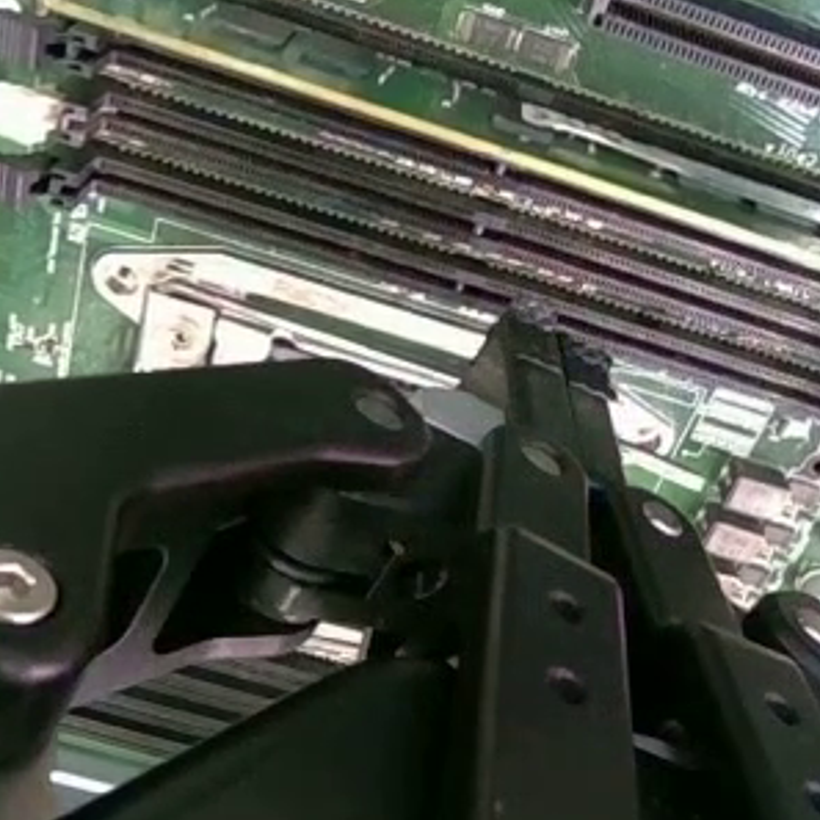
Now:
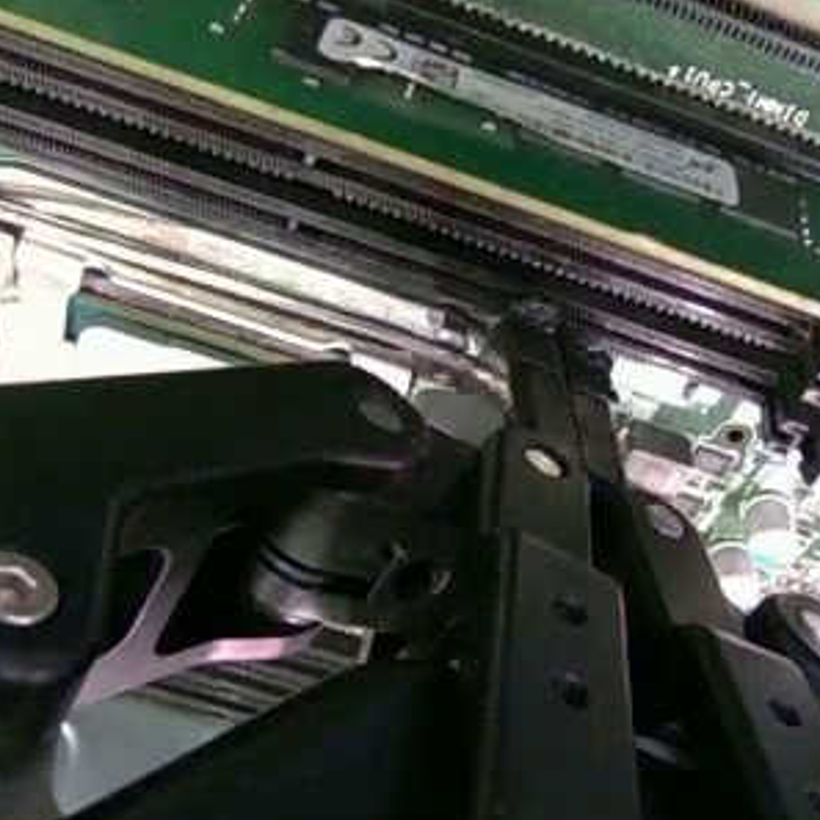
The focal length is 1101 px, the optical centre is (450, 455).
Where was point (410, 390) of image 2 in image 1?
hidden
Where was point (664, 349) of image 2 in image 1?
[764, 380]
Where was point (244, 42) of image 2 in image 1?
[467, 114]
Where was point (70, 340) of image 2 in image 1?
hidden
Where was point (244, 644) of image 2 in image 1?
on the gripper
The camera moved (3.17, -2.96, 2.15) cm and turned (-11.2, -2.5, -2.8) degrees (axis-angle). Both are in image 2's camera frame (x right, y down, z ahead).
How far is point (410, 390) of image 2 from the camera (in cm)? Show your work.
Match in image 1: hidden, so can't triangulate
Depth ~ 16.3 cm
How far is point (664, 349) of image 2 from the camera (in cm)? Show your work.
Match in image 1: (764, 380)
Lens distortion: small
With the camera's turn undone = (764, 380) rotated by (11.2, 2.5, 2.8) degrees = (837, 173)
Disparity in y = 173 - 349 = -176 px
Pixels from centre = 173 - 455 = -282 px
Depth = (focal length * move down - pixels from centre * move ahead) / disparity = (1101 * (-2.96) - (-282) * 2.15) / (-176) = (-3258.96 - (-606.3)) / (-176) = -2652.66 / (-176) = 15.1 cm
